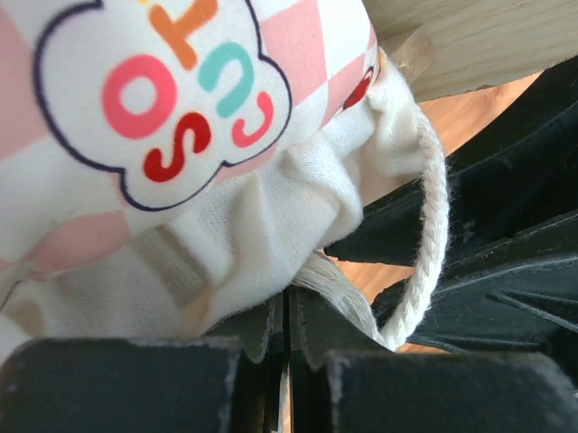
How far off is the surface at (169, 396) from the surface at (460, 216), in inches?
5.1 inches
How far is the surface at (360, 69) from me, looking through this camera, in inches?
3.5 inches
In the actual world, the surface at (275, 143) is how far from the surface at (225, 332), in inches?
1.6 inches
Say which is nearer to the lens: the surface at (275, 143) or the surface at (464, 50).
the surface at (275, 143)
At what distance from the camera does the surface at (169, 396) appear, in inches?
1.2 inches
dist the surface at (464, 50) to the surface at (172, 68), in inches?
4.6 inches
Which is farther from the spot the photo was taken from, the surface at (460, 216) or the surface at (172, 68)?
the surface at (460, 216)
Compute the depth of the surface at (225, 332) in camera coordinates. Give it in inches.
3.1 inches
